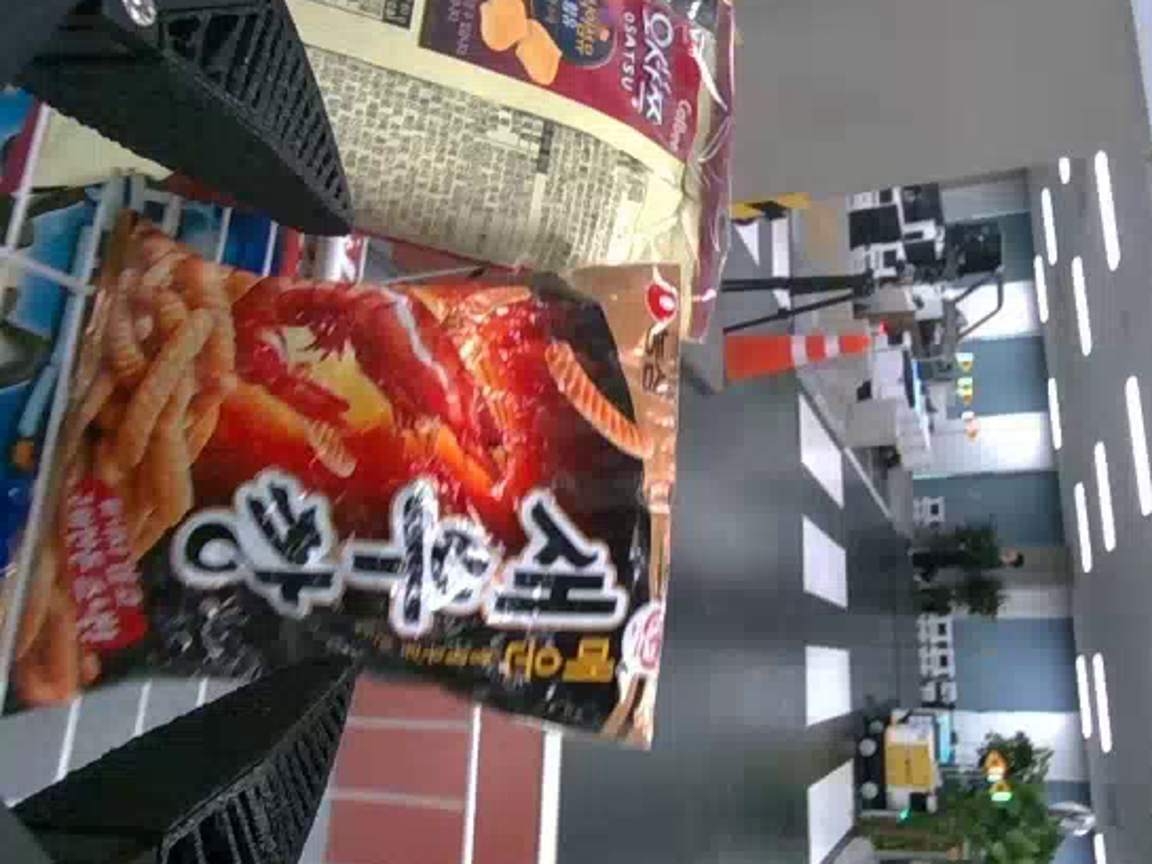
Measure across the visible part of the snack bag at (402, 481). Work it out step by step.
True size ≈ 19.1 cm
Endpoints: (61, 459), (669, 499)
Size in pixels = √((669 − 61)² + (499 − 459)²) = 609 px
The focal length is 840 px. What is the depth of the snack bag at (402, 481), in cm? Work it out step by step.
Distance from the camera = focal length × true size ÷ size in pixels = 840 × 19.1 ÷ 609 = 26.3 cm
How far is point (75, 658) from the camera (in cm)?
24.7
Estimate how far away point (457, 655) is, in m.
0.26
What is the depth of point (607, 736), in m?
0.28
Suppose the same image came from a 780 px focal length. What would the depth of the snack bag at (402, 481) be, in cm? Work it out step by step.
Distance from the camera = focal length × true size ÷ size in pixels = 780 × 19.1 ÷ 609 = 24.5 cm
